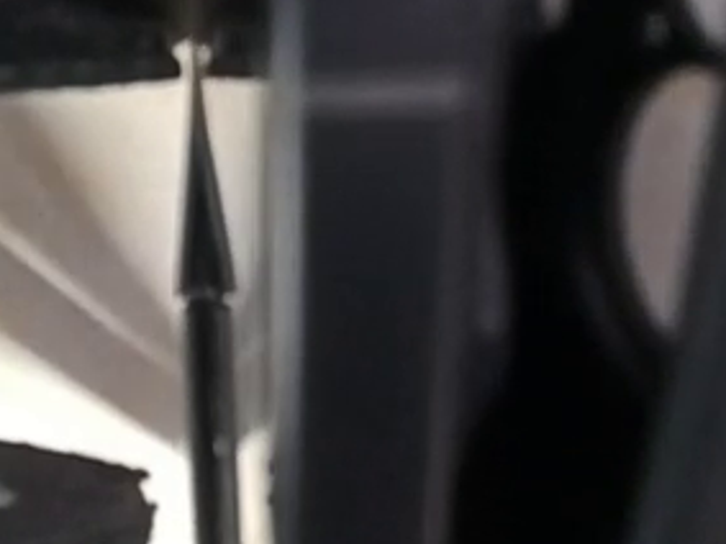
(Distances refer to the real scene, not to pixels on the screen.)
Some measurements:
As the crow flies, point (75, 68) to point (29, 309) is 0.053 m.
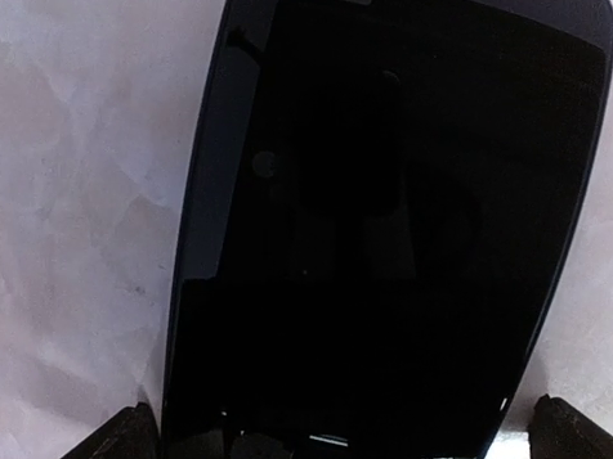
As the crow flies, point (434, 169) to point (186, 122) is 0.048 m.
